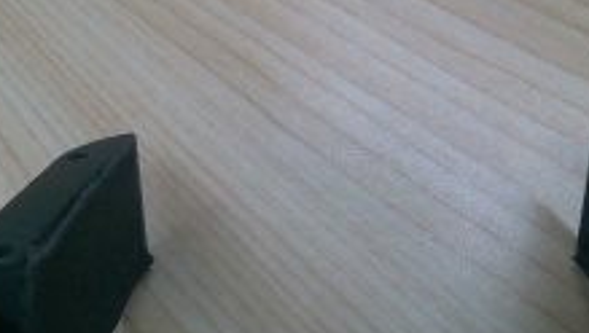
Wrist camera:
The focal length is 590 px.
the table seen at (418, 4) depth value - 13.0 cm
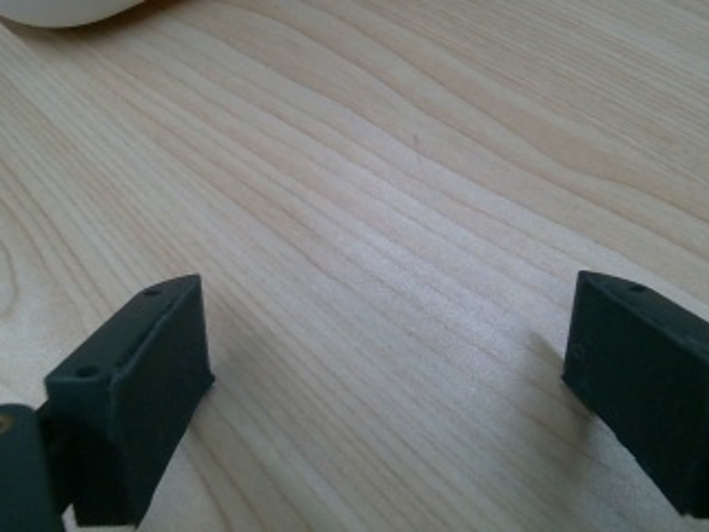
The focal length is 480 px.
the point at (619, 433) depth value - 7.8 cm
